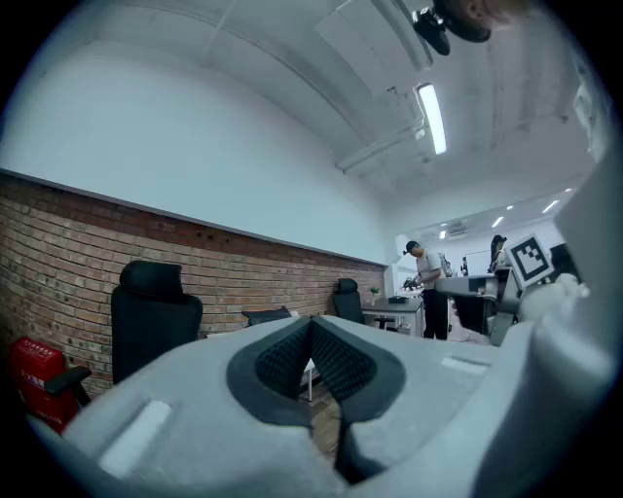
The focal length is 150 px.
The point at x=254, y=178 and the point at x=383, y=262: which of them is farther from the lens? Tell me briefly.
The point at x=383, y=262 is the more distant one.
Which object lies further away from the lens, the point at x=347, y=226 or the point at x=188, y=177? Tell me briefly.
The point at x=347, y=226, I'd say.
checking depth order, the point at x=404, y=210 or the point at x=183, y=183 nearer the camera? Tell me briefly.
The point at x=183, y=183.
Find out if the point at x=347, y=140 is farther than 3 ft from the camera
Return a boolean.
True
